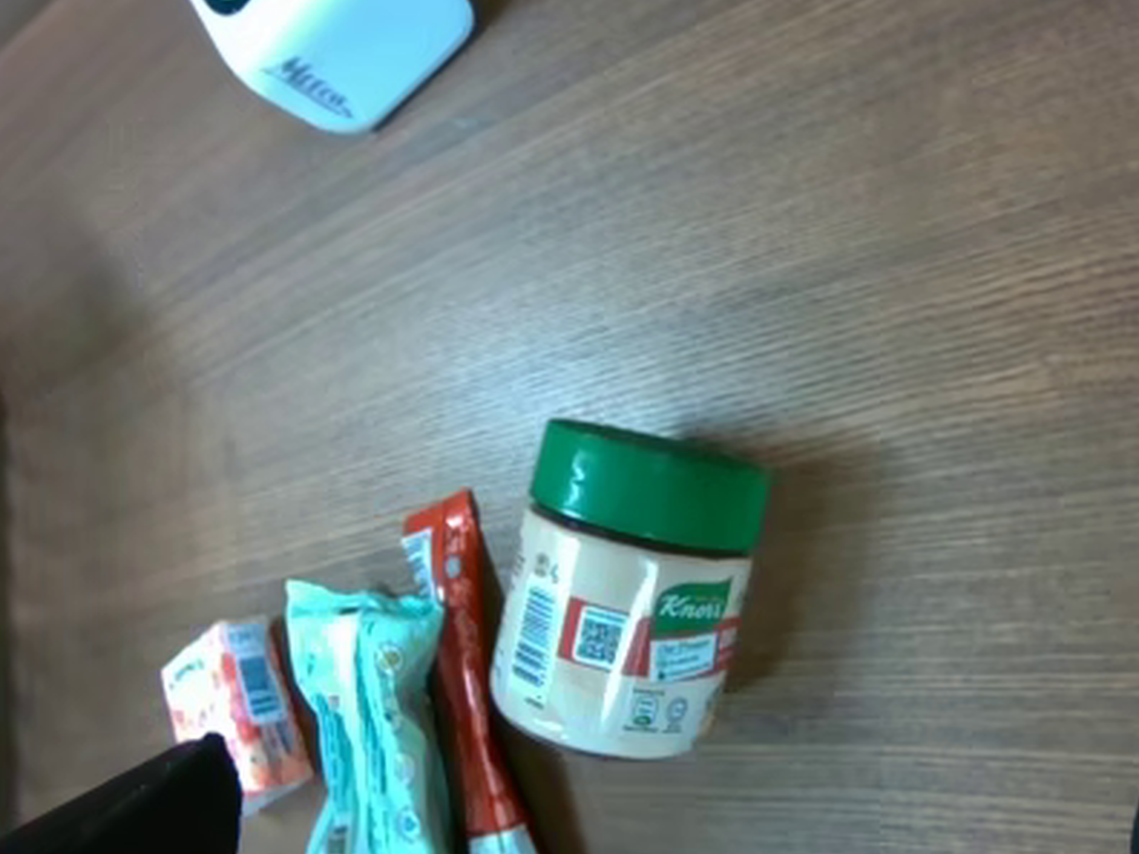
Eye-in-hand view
The camera is separated from the round green lid by twenty-four centimetres.
Measured end to end, the round green lid is approximately six centimetres.
distance from the white barcode scanner @ <335, 10> to the round green lid @ <628, 481> is roughly twenty-three centimetres
In camera coordinates, the white barcode scanner has a depth of thirty-four centimetres.
